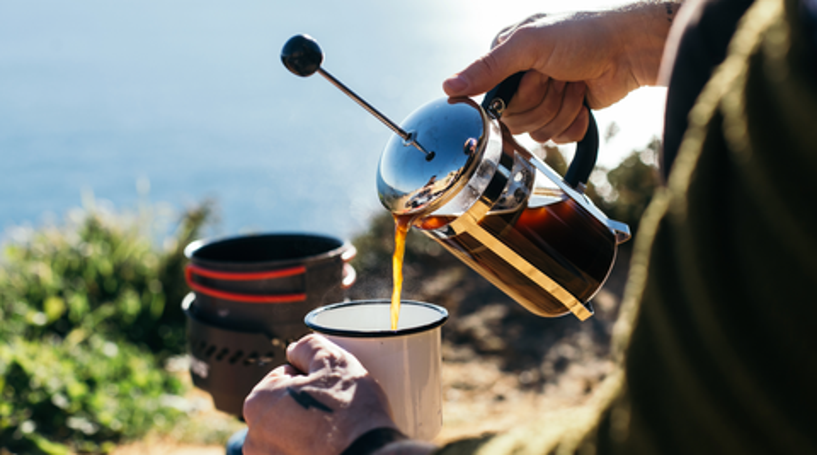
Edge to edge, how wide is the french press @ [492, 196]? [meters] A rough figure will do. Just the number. 0.12
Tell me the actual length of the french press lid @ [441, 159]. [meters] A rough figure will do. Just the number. 0.08
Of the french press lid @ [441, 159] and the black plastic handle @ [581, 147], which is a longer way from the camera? black plastic handle
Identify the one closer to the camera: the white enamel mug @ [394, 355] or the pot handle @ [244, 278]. white enamel mug
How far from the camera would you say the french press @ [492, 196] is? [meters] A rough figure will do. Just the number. 0.60
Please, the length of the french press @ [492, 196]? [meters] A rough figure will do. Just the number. 0.24
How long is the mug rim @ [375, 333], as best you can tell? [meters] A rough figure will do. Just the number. 0.08
